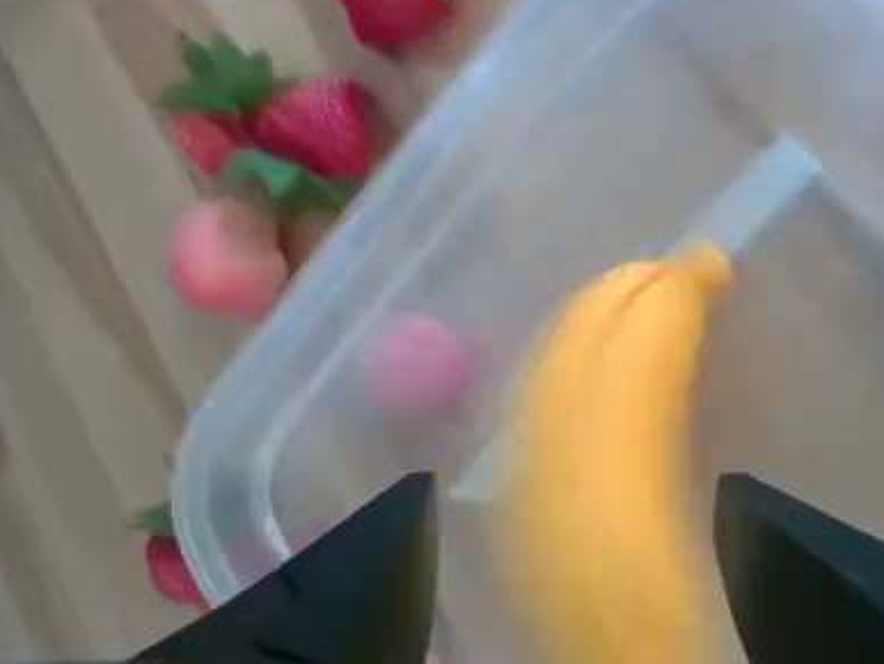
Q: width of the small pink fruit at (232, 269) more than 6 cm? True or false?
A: false
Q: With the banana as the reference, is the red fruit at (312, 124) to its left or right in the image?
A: left
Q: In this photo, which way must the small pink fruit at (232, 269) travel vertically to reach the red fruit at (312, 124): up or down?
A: up
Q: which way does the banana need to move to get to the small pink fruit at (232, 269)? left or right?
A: left
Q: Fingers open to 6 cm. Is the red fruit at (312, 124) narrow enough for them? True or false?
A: true
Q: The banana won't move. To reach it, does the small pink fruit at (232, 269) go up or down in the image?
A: down
